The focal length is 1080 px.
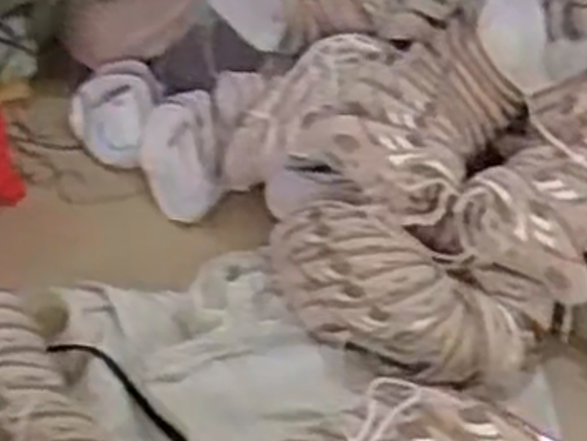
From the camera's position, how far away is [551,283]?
1647mm

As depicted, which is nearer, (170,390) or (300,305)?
(170,390)

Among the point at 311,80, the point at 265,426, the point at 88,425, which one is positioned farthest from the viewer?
the point at 311,80

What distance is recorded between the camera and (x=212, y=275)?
178.9 cm

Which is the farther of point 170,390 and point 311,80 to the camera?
point 311,80

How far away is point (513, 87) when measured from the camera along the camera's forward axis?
1.736 m

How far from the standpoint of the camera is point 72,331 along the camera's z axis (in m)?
1.608

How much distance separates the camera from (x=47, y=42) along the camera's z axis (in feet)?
7.158

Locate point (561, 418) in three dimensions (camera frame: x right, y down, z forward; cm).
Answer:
(38.7, 28.5, 158.0)

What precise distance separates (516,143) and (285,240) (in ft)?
1.348

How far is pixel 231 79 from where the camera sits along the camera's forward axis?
6.545 ft

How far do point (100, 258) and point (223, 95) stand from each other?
375 millimetres

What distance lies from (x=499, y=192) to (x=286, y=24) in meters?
0.643

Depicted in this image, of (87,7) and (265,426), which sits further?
(87,7)

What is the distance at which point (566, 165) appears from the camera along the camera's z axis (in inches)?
66.11

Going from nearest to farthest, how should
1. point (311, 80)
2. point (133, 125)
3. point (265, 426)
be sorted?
point (265, 426) → point (311, 80) → point (133, 125)

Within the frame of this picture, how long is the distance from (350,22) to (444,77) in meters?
0.361

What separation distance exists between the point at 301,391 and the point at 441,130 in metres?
0.459

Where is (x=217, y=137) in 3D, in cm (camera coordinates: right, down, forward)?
(-14.1, -15.4, 199.1)

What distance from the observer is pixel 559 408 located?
159.2cm

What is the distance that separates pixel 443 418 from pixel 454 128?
0.559m

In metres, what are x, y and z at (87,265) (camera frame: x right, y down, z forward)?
(-0.368, 0.080, 1.939)

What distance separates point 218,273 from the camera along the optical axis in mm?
1795
